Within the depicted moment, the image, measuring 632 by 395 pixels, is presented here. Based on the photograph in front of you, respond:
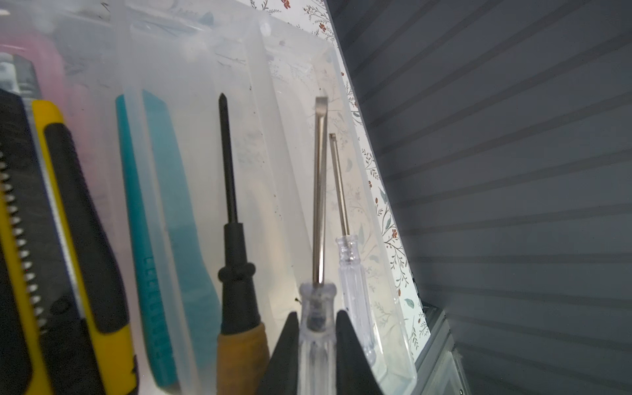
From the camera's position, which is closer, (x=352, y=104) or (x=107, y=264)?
(x=107, y=264)

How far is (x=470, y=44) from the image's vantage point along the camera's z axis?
325 millimetres

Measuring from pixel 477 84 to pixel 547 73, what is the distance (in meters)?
0.074

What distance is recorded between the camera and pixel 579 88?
0.262 m

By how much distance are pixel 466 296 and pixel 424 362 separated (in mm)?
135

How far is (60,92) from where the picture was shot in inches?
4.10

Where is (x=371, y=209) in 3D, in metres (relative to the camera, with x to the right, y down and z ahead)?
(0.039, 0.008, 0.155)

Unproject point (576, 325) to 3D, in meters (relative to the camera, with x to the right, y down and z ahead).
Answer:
(0.365, 0.167, 0.310)

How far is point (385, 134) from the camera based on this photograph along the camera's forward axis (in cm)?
45.6

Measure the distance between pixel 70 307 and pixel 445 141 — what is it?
17.64 inches

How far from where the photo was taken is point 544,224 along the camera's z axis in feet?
1.018

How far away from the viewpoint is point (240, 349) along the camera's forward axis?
8.7cm

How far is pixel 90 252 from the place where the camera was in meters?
0.093

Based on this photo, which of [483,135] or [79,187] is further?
[483,135]

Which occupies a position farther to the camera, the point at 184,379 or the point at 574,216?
the point at 574,216

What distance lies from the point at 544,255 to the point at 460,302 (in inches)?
6.33

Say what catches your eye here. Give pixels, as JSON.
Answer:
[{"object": "clear-handled screwdriver", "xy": [320, 191]}]

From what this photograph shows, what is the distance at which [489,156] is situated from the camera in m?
0.338
